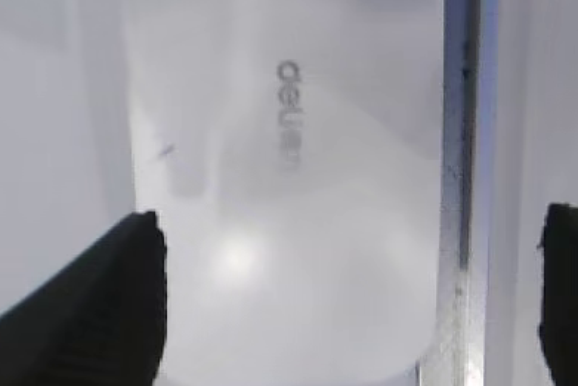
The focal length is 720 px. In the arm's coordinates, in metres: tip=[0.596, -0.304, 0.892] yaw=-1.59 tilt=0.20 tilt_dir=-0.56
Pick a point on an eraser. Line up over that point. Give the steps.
Eraser: pixel (277, 99)
Going straight down, the gripper lands at: (335, 191)
Offset right in the picture ~ -0.011 m
Offset up in the picture ~ 0.019 m
Picture right, in the arm's axes = (cos(yaw), sin(yaw)) = (cos(-1.59), sin(-1.59)) = (-0.019, -1.000)
Picture up, in the arm's axes = (-sin(yaw), cos(yaw)) = (1.000, -0.019)
Move = offset right * picture right + offset up * picture up = -0.011 * (-0.019, -1.000) + 0.019 * (1.000, -0.019) = (0.019, 0.011) m
New position = tip + move = (0.596, -0.304) + (0.019, 0.011) = (0.615, -0.293) m
Length of the move = sqrt(0.019**2 + 0.011**2) = 0.022 m
Already lined up (within 0.02 m)? 0.022 >= 0.02, so no
